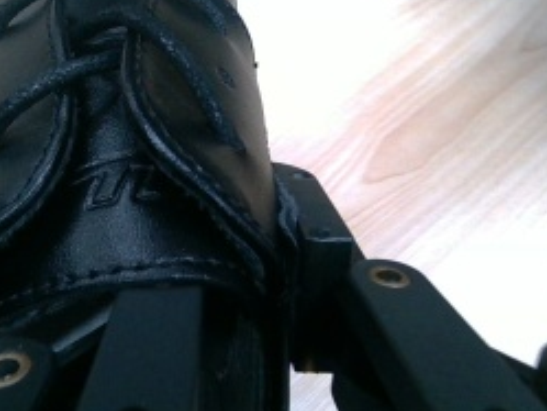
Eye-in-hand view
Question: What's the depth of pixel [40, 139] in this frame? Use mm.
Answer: 72 mm

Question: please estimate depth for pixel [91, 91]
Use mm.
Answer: 79 mm

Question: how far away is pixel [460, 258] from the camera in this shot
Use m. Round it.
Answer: 0.25 m

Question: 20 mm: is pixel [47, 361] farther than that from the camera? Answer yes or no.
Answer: yes

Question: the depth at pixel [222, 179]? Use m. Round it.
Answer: 0.08 m

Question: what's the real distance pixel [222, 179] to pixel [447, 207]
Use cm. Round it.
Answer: 20 cm

